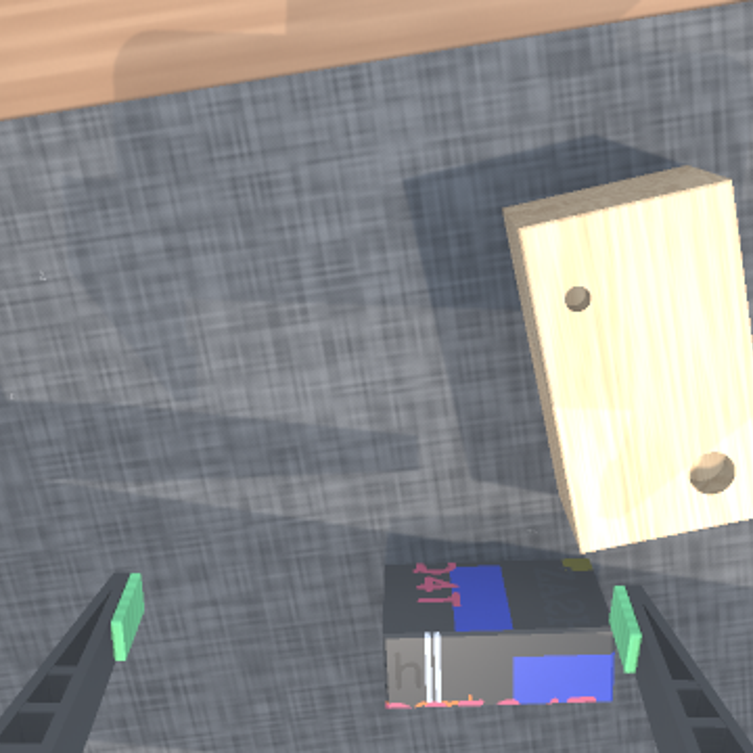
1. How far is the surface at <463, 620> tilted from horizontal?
approximately 90°
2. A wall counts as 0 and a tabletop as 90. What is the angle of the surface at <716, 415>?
approximately 90°
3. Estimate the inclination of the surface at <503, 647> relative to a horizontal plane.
approximately 0°
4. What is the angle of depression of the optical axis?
approximately 72°
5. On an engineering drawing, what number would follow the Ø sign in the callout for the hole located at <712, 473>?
approximately 1 centimeter
